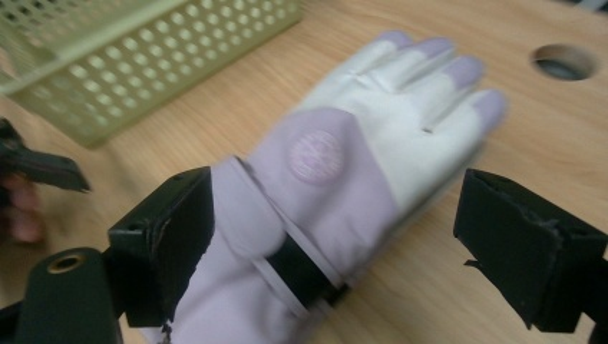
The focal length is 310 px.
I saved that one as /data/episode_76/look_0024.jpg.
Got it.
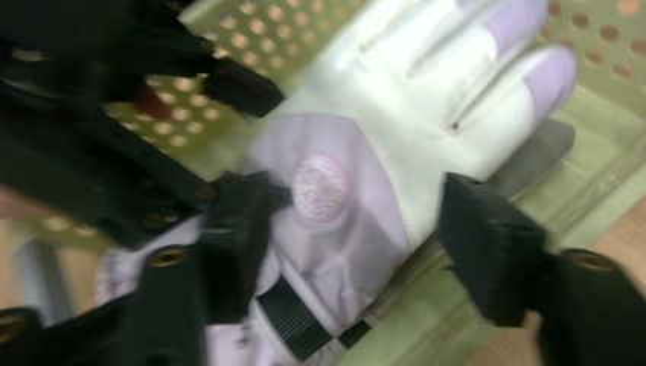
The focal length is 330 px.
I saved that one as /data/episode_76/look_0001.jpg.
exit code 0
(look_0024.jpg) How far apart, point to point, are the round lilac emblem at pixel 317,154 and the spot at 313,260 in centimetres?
roughly 5.3 centimeters
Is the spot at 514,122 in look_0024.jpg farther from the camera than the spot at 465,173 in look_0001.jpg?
yes
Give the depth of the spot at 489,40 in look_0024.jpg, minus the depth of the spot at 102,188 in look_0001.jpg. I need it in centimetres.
20.7 centimeters
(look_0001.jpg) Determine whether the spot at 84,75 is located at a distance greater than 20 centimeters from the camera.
no
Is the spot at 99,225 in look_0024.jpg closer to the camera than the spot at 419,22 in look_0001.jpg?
no
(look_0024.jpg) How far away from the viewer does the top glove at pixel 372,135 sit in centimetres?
roughly 17.2 centimeters
